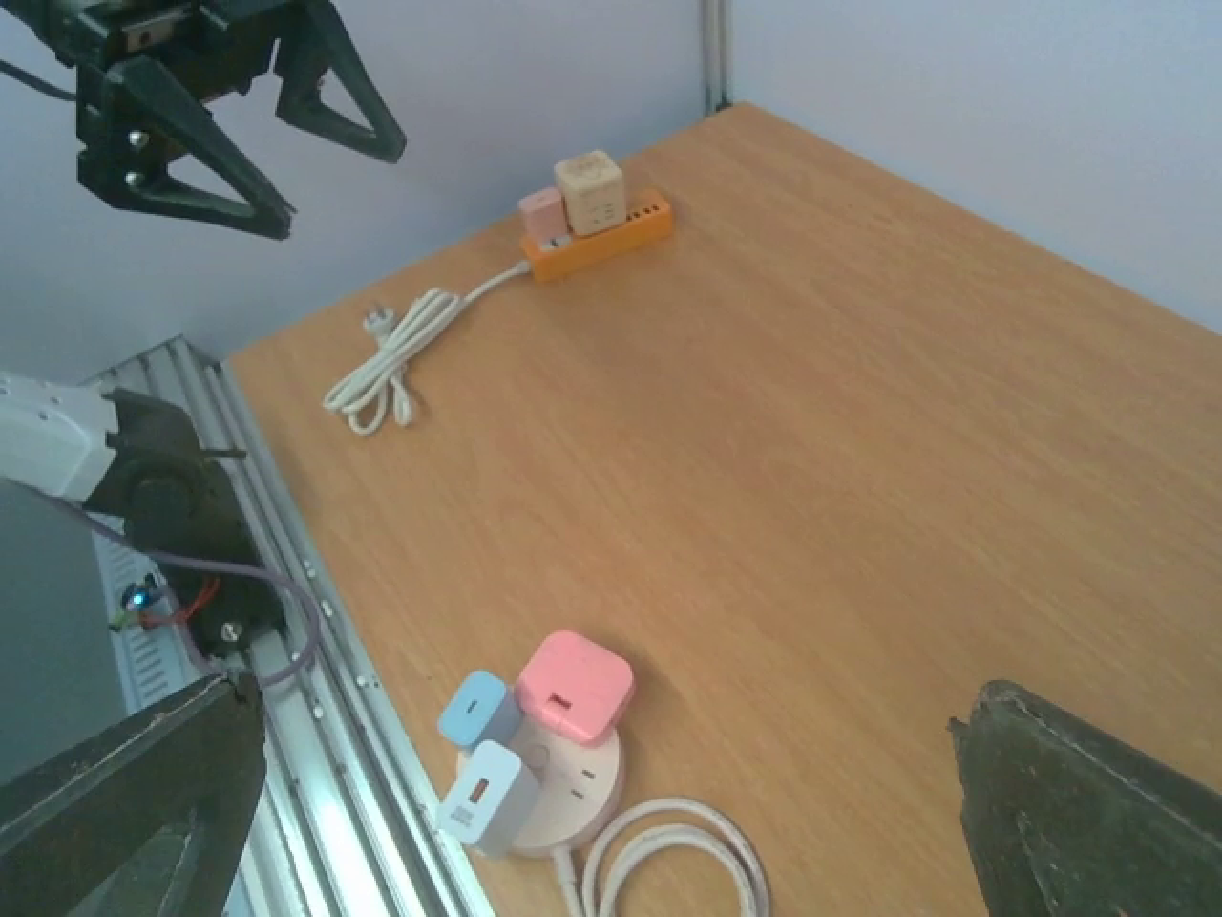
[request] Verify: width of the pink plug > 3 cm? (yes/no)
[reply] yes
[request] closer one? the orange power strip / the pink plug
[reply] the pink plug
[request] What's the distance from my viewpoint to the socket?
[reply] 43.5 cm
